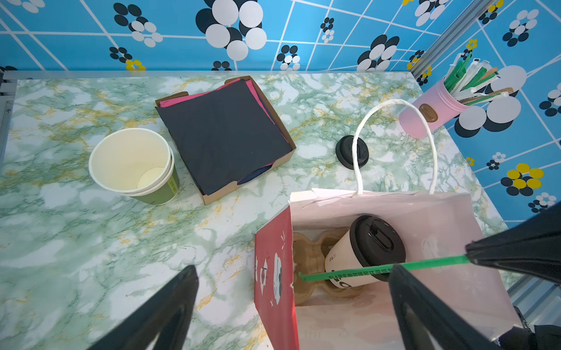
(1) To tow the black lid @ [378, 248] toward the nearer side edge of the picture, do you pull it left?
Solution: No
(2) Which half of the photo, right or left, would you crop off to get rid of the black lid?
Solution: Right
